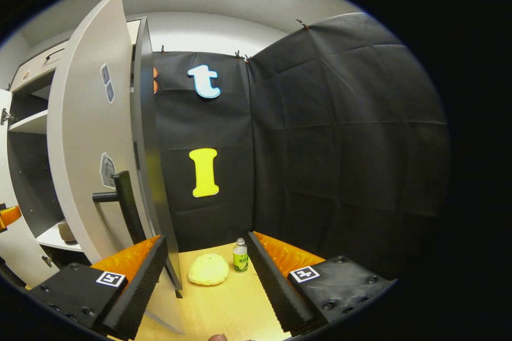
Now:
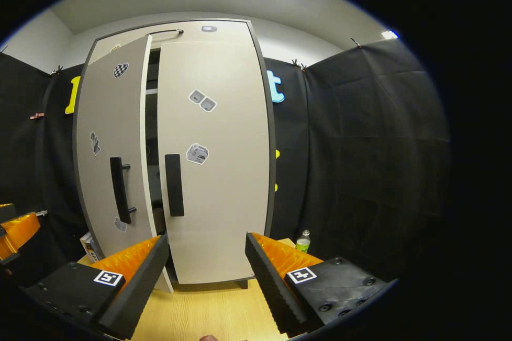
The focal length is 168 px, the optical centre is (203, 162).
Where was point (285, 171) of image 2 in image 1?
[226, 170]
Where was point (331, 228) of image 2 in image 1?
[287, 228]
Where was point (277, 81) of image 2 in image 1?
[213, 75]
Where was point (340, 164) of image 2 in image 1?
[287, 159]
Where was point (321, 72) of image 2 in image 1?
[264, 60]
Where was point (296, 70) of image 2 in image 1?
[237, 62]
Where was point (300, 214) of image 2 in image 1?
[253, 214]
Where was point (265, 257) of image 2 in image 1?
on the gripper
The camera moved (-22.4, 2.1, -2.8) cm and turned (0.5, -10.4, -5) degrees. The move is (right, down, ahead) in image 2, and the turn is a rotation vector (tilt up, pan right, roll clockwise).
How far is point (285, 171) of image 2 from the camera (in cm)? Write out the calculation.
In image 1: (226, 170)
Lens distortion: too large to triangulate
Depth ≈ 102.3 cm
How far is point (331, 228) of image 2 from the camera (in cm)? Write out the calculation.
In image 1: (287, 228)
Lens distortion: too large to triangulate
Depth ≈ 77.2 cm
